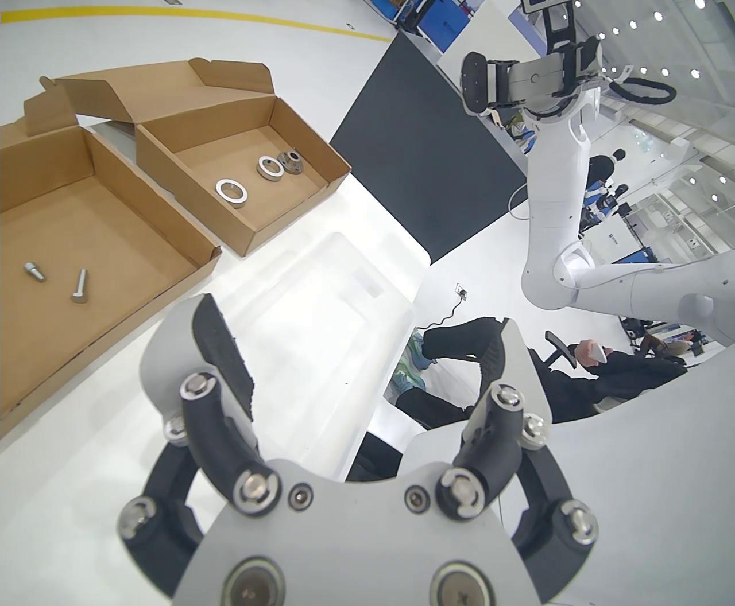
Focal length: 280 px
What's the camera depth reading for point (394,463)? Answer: The depth is 83.0 centimetres.
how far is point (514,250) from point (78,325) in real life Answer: approx 416.2 centimetres
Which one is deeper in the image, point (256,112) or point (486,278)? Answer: That would be point (486,278).
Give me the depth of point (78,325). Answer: Somewhere near 27.7 centimetres.
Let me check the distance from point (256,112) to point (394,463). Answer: I'd say 97.3 centimetres.
